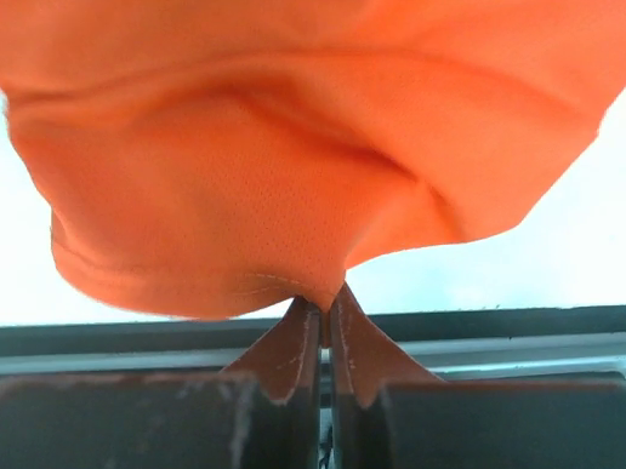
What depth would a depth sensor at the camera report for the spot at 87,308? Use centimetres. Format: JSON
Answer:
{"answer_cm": 19.4}
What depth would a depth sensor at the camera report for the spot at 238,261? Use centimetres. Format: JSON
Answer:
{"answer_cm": 13.0}
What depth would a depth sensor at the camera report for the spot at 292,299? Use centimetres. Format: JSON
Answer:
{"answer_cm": 12.2}
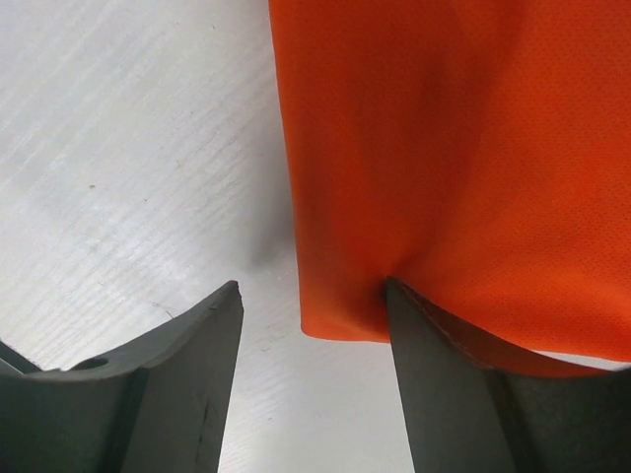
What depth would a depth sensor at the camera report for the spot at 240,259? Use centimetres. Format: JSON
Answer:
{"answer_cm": 15.7}
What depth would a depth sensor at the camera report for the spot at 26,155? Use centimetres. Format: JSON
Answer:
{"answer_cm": 13.8}
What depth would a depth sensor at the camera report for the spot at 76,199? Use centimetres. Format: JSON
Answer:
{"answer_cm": 14.6}
